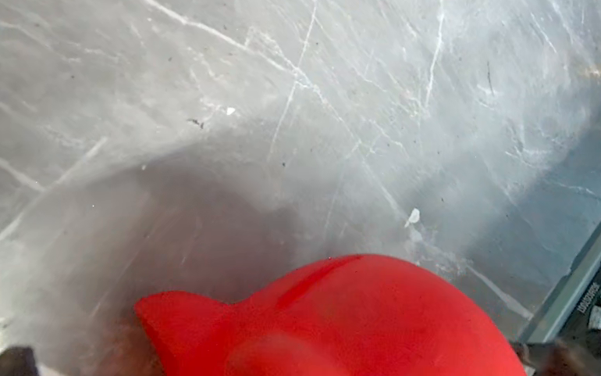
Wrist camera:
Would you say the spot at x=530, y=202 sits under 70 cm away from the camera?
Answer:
yep
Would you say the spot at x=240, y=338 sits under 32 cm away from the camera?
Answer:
yep
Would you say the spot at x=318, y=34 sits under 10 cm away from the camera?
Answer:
nope
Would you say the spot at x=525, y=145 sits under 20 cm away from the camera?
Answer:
nope
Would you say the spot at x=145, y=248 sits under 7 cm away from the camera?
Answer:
nope
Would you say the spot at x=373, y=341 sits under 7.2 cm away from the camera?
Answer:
nope
